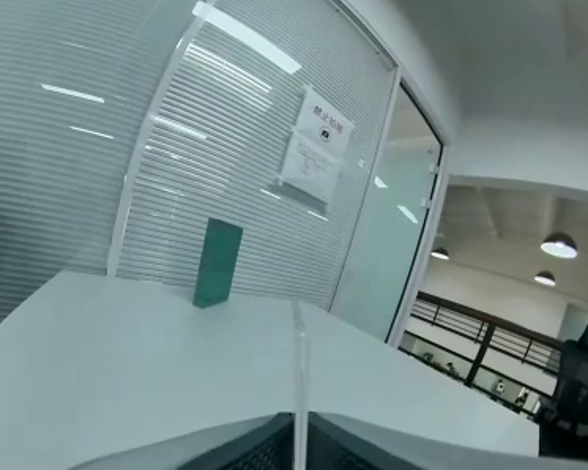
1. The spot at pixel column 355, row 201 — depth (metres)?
1.354 m
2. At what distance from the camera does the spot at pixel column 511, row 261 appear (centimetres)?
379.5 cm
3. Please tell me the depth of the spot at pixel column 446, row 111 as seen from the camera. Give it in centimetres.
191.3 cm
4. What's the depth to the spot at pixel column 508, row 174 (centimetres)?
165.3 cm
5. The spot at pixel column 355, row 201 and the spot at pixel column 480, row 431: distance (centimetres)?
120.7 cm
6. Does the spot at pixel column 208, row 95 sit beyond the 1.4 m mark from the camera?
no
